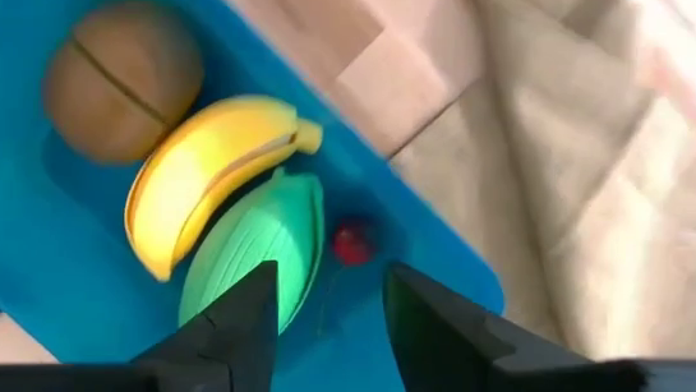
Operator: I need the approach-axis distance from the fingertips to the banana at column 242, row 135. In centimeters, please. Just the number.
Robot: 6.0
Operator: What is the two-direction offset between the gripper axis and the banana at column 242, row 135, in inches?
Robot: left by 1.2, up by 1.0
